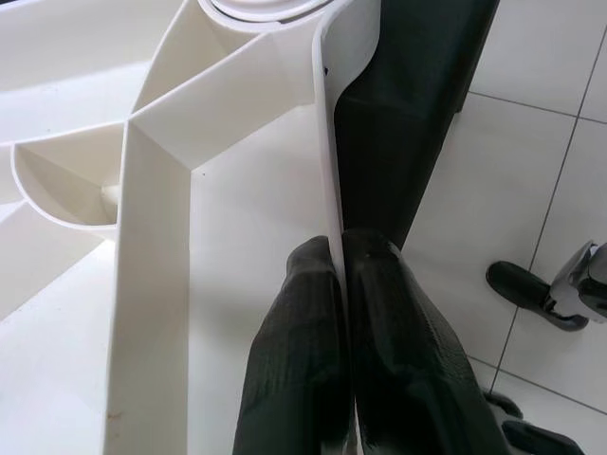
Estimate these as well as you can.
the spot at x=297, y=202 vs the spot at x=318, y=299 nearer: the spot at x=318, y=299
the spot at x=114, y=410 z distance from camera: 3.7 inches
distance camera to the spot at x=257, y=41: 4.5 inches
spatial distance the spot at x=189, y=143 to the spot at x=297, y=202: 1.8 inches
